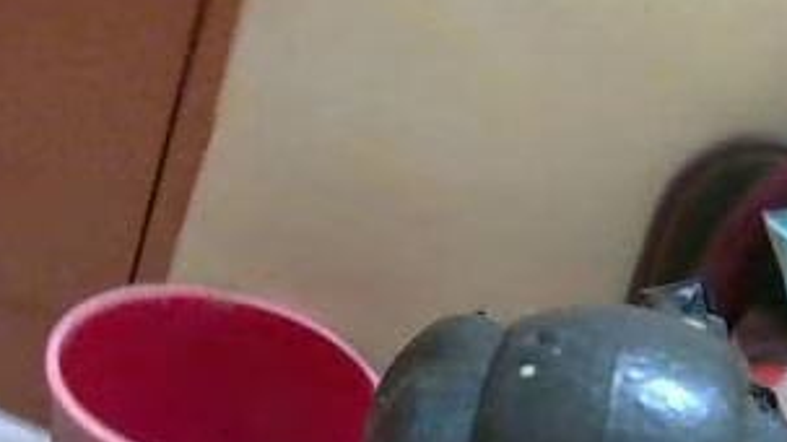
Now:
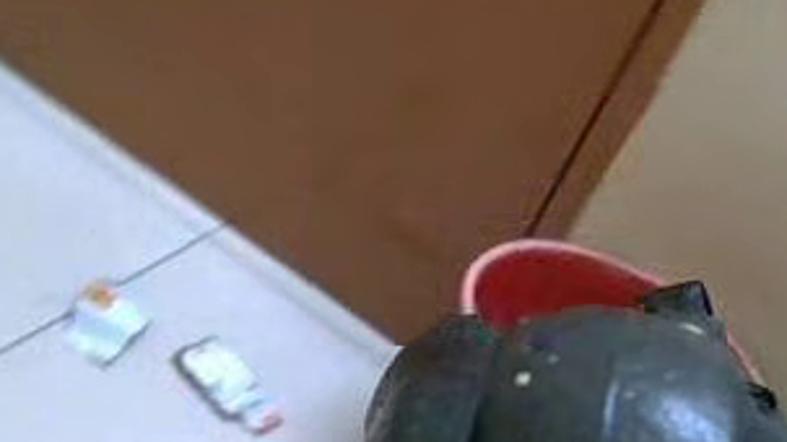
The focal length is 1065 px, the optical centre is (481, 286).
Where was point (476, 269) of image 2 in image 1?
[62, 330]
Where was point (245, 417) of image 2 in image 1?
out of view
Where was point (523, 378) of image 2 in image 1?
on the gripper
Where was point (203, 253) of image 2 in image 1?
out of view
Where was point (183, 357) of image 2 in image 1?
out of view
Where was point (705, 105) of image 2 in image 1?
[263, 124]
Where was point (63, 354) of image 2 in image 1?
out of view
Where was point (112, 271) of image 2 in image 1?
out of view
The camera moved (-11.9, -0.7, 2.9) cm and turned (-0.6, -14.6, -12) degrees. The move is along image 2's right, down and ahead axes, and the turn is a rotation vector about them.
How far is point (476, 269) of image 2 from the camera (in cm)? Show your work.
In image 1: (62, 330)
Lens distortion: small
Without the rotation = (62, 330) rotated by (0.6, 14.6, 12) degrees = (352, 261)
Shift in x = 352 - 476 = -124 px
Pixels from centre = 352 - 481 = -129 px
Depth = (focal length · move right - pixels from centre · move ahead) / shift = (1065 · (-11.9) - (-129) · 2.9) / (-124) = (-12673.5 - (-374.1)) / (-124) = -12299.4 / (-124) = 99.2 cm
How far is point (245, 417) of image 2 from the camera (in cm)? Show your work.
In image 1: out of view, so can't triangulate
Depth by eye ≈ 110.2 cm
